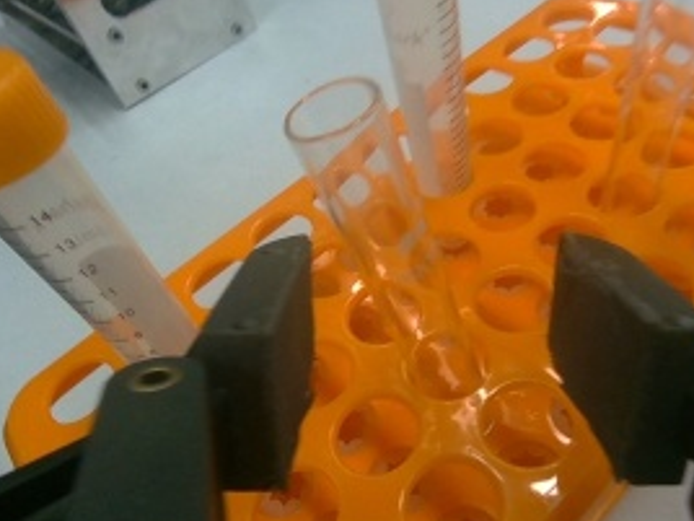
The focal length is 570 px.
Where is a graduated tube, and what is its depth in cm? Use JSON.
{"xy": [651, 115], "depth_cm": 12.8}
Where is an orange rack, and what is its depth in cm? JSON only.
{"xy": [449, 493], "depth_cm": 11.7}
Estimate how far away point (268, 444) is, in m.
0.08
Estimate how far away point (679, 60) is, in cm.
11.6
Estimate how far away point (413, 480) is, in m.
0.11
